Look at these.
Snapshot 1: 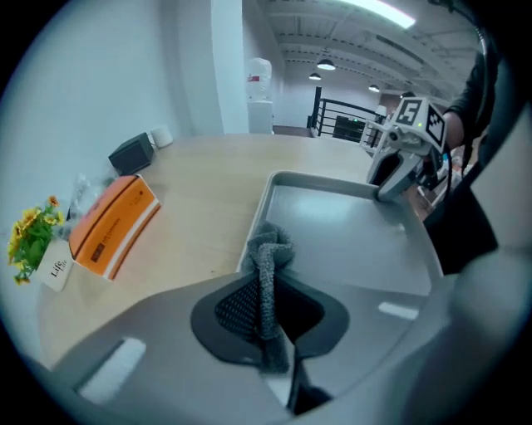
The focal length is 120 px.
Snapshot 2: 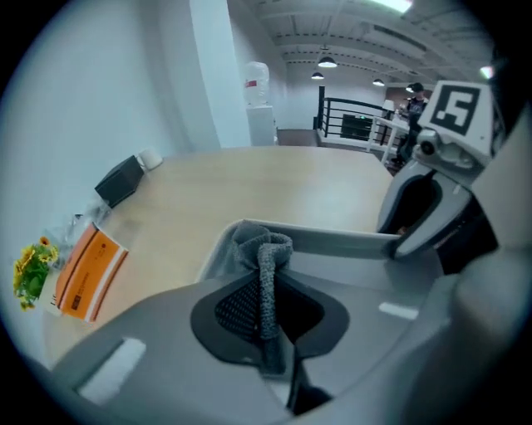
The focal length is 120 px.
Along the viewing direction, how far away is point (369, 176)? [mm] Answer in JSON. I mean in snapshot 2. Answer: {"answer_mm": 229}
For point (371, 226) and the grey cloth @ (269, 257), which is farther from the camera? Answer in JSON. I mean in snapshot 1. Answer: {"answer": "point (371, 226)"}
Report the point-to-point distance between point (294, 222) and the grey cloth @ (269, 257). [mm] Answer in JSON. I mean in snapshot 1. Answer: {"answer_mm": 66}
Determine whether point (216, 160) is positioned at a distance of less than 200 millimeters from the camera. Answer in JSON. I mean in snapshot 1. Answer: {"answer": false}
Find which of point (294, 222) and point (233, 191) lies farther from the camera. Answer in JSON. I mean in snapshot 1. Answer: {"answer": "point (233, 191)"}
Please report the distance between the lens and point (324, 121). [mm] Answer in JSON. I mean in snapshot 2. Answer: {"answer_mm": 2594}
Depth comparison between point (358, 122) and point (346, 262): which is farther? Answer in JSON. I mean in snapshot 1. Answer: {"answer": "point (358, 122)"}
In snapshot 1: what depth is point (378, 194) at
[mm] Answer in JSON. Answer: {"answer_mm": 171}
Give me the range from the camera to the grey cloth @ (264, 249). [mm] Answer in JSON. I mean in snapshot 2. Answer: {"answer_mm": 110}
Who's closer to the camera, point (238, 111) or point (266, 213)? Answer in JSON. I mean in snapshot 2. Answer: {"answer": "point (266, 213)"}
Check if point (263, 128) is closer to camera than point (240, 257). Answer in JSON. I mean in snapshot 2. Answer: {"answer": false}
